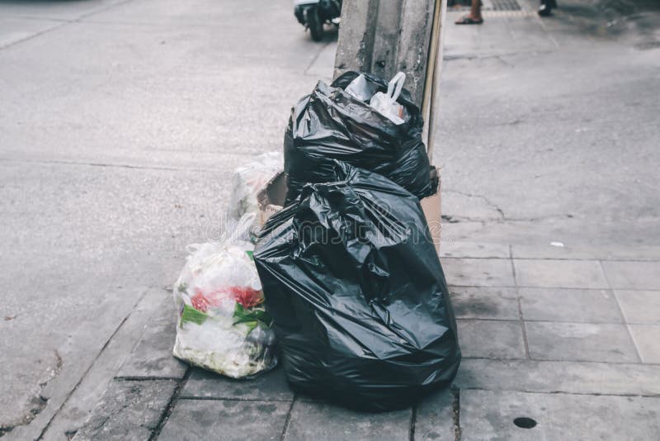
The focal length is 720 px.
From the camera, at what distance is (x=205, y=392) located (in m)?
2.96

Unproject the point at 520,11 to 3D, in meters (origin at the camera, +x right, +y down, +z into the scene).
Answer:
(3.01, -3.30, 11.34)

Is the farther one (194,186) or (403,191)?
(194,186)

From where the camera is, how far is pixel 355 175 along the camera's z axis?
2857mm

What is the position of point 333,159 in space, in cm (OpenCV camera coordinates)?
(2, -25, 296)

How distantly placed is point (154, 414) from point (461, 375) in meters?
1.26

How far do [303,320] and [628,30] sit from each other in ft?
27.0

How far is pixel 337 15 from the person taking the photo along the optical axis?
9.97 m

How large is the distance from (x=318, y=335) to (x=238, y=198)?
1.27m

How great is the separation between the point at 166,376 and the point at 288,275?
2.67ft

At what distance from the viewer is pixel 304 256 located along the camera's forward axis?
270 centimetres

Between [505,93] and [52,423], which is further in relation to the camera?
[505,93]

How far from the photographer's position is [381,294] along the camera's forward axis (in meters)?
2.69

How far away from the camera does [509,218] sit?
188 inches

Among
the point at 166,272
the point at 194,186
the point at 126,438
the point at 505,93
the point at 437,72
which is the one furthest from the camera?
the point at 505,93

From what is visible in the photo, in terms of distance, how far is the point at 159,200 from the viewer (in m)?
5.21

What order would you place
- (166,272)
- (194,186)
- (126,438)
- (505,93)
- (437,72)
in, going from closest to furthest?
(126,438) → (437,72) → (166,272) → (194,186) → (505,93)

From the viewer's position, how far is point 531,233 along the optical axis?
453cm

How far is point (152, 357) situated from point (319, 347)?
950mm

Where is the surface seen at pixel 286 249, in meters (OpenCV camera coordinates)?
(-0.17, 0.11, 2.77)

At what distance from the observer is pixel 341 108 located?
2998 mm

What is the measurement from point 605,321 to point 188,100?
5.18 m
